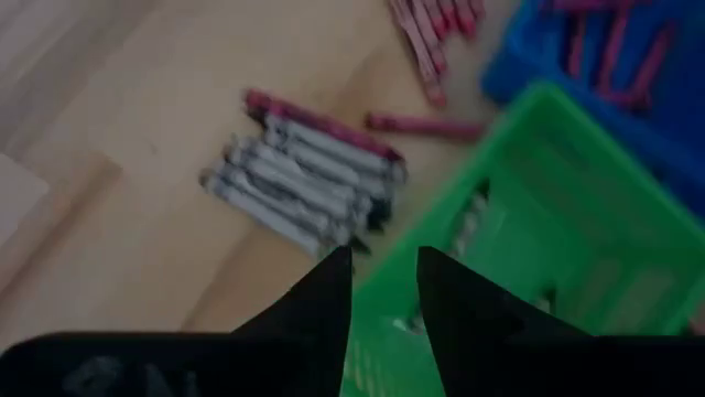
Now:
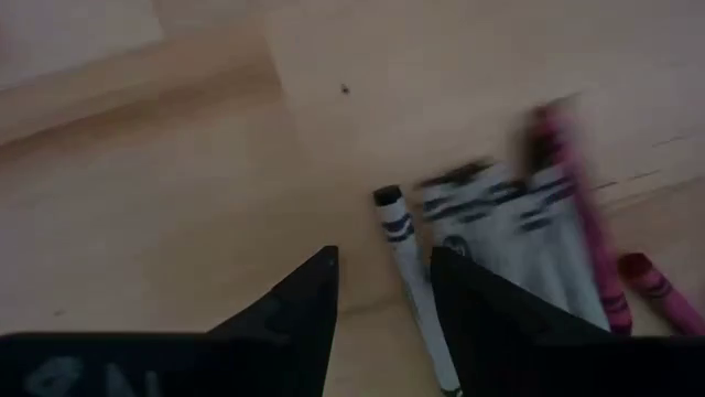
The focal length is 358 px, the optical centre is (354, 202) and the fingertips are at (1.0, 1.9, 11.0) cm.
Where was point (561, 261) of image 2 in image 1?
[312, 146]
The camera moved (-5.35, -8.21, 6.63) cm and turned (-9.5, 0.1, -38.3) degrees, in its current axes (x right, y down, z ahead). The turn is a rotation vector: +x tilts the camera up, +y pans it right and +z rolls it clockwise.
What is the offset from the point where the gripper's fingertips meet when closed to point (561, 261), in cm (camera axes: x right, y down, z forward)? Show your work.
In image 1: (312, 146)
Lens distortion: small
Without the rotation = (312, 146) rotated by (9.5, -0.1, 38.3) degrees = (375, 72)
Disparity in y = 72 − 261 = -189 px
Pixels from centre = 72 − 202 = -130 px
Depth = (focal length × move down − pixels from centre × move ahead) / disparity = (358 × (-8.21) − (-130) × 6.63) / (-189) = (-2939.18 − (-861.9)) / (-189) = -2077.28 / (-189) = 11.0 cm
Right of the camera = (x − centre x) × depth / focal length = (561 − 354) × 11.0 / 358 = 6.4 cm
Down from the camera = (y − centre y) × depth / focal length = (261 − 202) × 11.0 / 358 = 1.8 cm
Offset = (right, down, depth) − fingertips = (6.4, 1.8, 11.0) − (1.0, 1.9, 11.0) = (5.4, -0.1, 0.0) cm
Would the fingertips close on that exact spot? no
